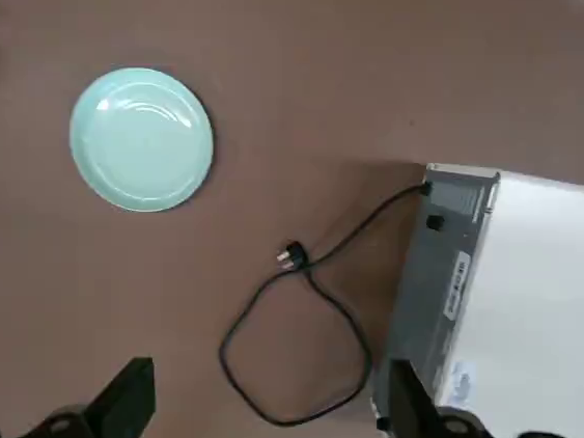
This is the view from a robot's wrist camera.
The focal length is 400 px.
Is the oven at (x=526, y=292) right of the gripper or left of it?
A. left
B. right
B. right

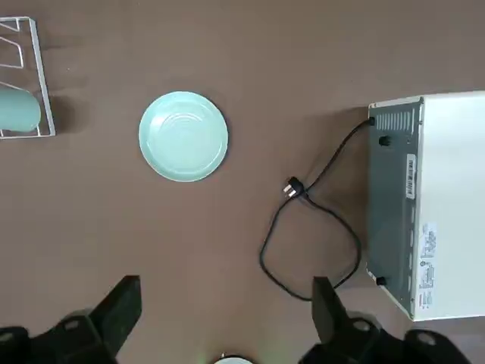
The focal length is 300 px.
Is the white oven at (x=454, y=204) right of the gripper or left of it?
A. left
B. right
B. right

